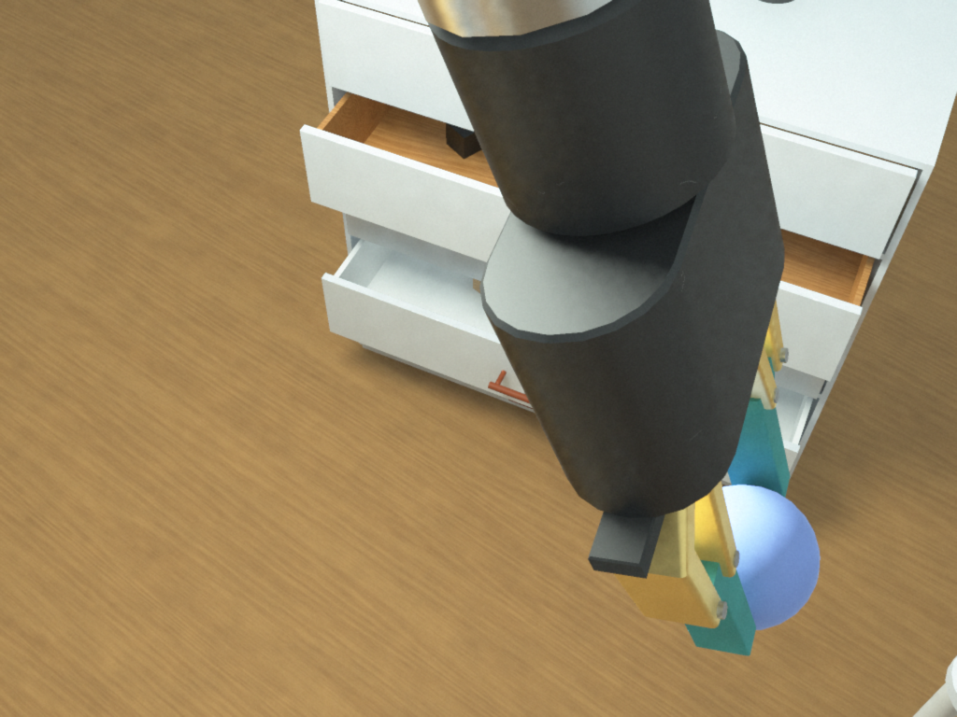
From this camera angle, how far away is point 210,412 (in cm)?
179.4

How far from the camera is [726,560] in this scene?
278 mm

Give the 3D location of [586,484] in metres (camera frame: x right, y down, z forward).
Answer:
(0.024, 0.027, 0.237)

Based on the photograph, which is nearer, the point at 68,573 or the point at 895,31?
the point at 895,31

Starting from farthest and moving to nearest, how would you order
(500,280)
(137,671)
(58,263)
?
(58,263) → (137,671) → (500,280)

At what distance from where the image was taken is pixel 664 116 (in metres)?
0.19

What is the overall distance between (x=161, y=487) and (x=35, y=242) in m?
0.62

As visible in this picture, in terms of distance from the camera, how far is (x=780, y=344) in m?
0.32

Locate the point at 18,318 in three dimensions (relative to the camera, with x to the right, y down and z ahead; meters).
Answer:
(-0.810, -0.070, 1.910)

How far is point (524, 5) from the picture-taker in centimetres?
17.2

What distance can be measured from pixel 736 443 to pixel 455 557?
1.43 meters

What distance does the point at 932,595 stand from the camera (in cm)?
160.7

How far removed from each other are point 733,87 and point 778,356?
0.11 meters

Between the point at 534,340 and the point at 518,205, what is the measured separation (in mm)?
30

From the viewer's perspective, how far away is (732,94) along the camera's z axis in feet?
0.75

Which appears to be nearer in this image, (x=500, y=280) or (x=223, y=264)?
(x=500, y=280)

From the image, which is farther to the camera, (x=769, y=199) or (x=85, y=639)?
(x=85, y=639)

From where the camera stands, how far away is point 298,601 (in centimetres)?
159.4

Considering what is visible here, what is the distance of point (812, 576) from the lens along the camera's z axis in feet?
1.05

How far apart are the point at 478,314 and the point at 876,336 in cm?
71.7

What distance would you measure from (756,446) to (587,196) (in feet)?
0.50

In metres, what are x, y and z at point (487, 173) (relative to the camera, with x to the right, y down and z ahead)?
(0.012, -0.260, 1.520)

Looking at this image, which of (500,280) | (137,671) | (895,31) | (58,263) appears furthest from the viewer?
(58,263)
